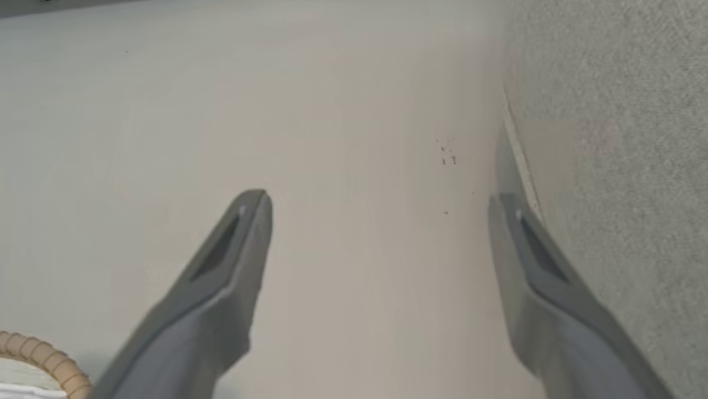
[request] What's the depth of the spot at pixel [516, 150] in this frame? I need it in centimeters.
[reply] Approx. 31 centimeters.
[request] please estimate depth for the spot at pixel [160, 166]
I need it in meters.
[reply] Approx. 0.49 meters.
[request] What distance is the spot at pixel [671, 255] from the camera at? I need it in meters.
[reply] Approx. 0.16 meters.
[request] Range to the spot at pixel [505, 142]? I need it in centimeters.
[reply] Approx. 46 centimeters.
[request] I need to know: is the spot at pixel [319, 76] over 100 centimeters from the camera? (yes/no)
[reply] No.
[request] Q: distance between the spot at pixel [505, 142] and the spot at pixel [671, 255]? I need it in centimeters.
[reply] Approx. 31 centimeters.
